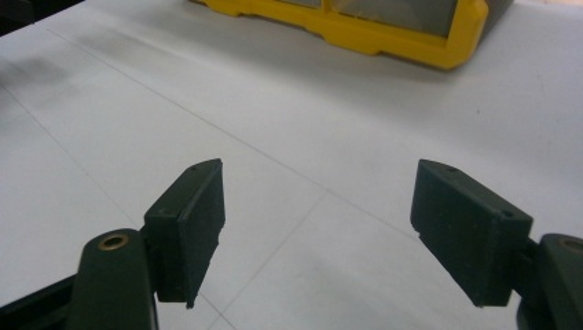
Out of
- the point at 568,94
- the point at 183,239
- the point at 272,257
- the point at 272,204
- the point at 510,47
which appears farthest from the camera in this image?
the point at 510,47

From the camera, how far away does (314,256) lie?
0.166 meters

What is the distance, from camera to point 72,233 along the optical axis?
19.9cm

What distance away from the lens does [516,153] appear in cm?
18.8

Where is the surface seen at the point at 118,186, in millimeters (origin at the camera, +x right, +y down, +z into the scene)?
(-128, 16, 222)

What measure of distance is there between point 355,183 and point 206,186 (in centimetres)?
12.5

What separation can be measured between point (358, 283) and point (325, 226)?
3.7 cm

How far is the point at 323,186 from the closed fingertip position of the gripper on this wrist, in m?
0.083

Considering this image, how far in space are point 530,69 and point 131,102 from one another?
1.138ft

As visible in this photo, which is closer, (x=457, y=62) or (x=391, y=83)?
(x=457, y=62)

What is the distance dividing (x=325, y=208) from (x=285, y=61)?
16.9 centimetres

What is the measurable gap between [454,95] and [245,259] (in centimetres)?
19.4

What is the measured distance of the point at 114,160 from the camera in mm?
240

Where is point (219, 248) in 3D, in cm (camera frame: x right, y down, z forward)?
(-4.3, 5.0, 17.7)

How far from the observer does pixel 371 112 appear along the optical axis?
230 mm

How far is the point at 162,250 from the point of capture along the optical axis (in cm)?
6.9

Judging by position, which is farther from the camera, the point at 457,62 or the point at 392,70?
the point at 392,70

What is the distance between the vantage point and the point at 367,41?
0.265 meters

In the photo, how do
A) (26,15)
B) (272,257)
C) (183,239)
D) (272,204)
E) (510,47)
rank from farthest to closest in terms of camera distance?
1. (26,15)
2. (510,47)
3. (272,204)
4. (272,257)
5. (183,239)

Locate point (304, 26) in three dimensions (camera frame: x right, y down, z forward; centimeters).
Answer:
(1.4, -14.1, 30.5)

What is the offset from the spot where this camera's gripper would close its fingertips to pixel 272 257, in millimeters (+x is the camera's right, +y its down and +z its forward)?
(-19, 46, 57)

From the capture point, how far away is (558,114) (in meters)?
0.203

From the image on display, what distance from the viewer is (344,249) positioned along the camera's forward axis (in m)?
0.166

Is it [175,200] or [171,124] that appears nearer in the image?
[175,200]

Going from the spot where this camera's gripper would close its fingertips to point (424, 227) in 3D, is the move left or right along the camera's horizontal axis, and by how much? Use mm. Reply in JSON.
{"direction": "right", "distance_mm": 35}

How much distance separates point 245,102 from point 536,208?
0.216m

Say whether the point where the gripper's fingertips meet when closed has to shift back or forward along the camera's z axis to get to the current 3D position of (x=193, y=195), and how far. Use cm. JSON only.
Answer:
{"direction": "back", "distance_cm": 3.5}
